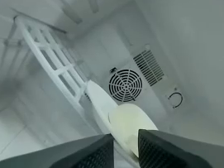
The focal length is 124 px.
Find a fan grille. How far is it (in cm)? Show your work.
Pixel: (124, 83)
Endpoints: (108, 85), (142, 85)
Apparent size = 142 - 108 = 34 px
Actual size: about 7.9 cm
Depth = focal length * actual size / apparent size = 124 * 7.9 / 34 = 28.8 cm
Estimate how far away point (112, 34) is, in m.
0.27
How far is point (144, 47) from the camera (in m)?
0.28
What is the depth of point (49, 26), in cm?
16.2
